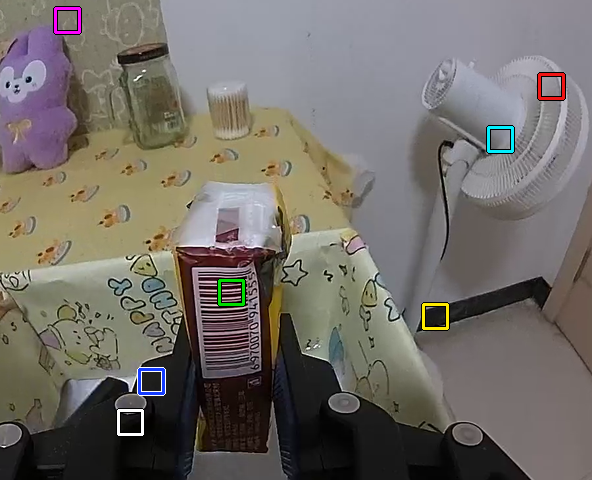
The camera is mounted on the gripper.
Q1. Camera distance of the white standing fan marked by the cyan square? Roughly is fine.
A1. 581mm.

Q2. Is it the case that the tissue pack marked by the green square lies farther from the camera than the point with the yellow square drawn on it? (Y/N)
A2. N.

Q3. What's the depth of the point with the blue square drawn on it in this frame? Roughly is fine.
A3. 86mm.

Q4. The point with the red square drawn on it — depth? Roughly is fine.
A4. 511mm.

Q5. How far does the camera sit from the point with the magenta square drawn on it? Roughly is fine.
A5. 498mm.

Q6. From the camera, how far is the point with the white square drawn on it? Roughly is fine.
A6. 70mm.

